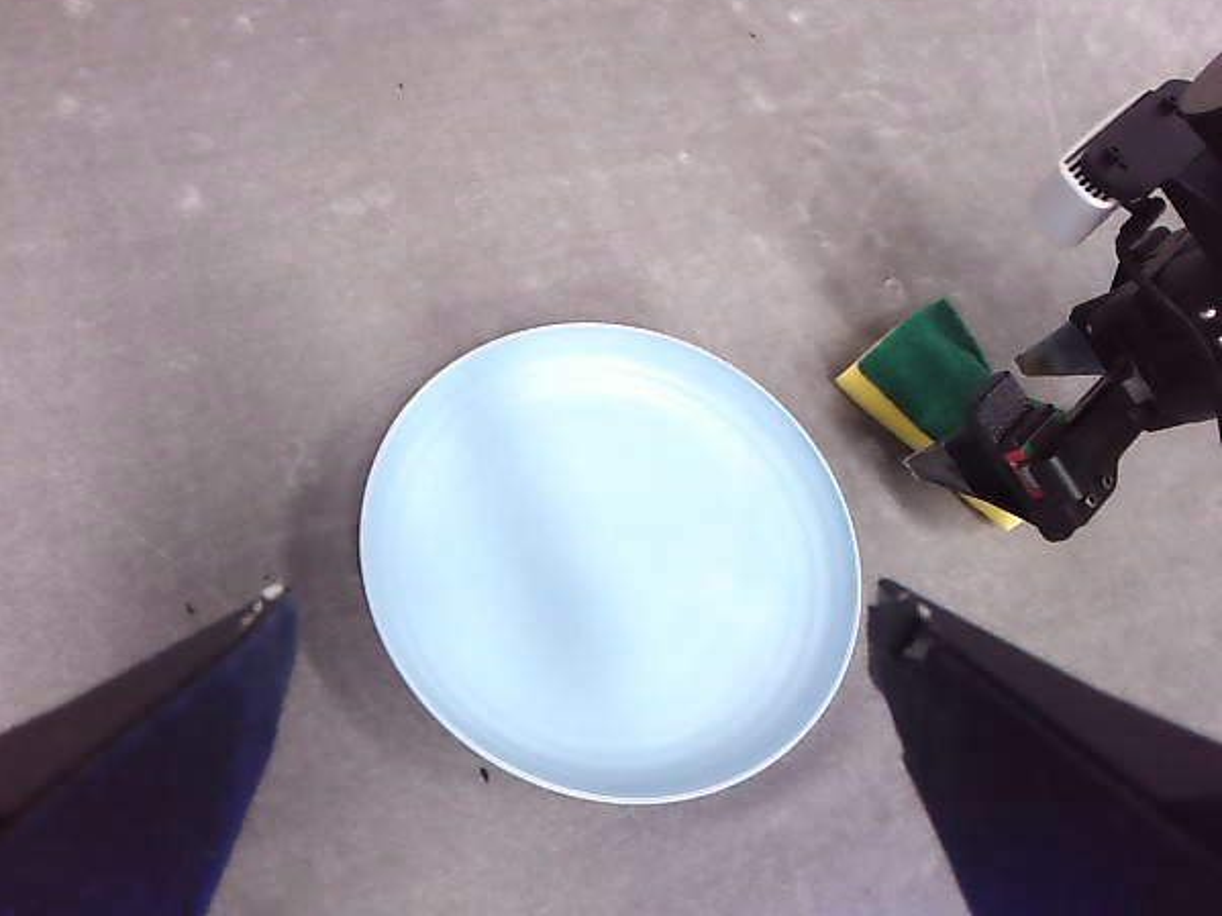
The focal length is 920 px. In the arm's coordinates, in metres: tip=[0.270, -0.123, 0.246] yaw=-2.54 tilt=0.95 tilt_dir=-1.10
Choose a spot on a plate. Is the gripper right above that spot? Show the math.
Plate: pixel (611, 560)
Going straight down, the gripper lands at: (465, 888)
Error right in the picture ~ 0.051 m
Error up in the picture ~ 0.122 m
Picture right, in the arm's axes = (cos(yaw), sin(yaw)) = (cos(-2.54), sin(-2.54)) = (-0.824, -0.566)
Picture up, in the arm's axes = (-sin(yaw), cos(yaw)) = (0.566, -0.824)
Move = error right * picture right + error up * picture up = 0.051 * (-0.824, -0.566) + 0.122 * (0.566, -0.824) = (0.027, -0.129) m
New position = tip + move = (0.270, -0.123) + (0.027, -0.129) = (0.297, -0.252) m
Distance to move = sqrt(0.027**2 + (-0.129)**2) = 0.132 m
Lined up (within 0.02 m)? 0.132 >= 0.02, so no
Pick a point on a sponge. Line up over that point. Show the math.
Sponge: pixel (919, 378)
Going straight down, the gripper lands at: (465, 888)
Error right in the picture ~ 0.196 m
Error up in the picture ~ 0.216 m
Picture right, in the arm's axes = (cos(yaw), sin(yaw)) = (cos(-2.54), sin(-2.54)) = (-0.824, -0.566)
Picture up, in the arm's axes = (-sin(yaw), cos(yaw)) = (0.566, -0.824)
Move = error right * picture right + error up * picture up = 0.196 * (-0.824, -0.566) + 0.216 * (0.566, -0.824) = (-0.039, -0.289) m
New position = tip + move = (0.270, -0.123) + (-0.039, -0.289) = (0.231, -0.412) m
Distance to move = sqrt((-0.039)**2 + (-0.289)**2) = 0.292 m
Lined up before moving (within 0.02 m)? 0.292 >= 0.02, so no
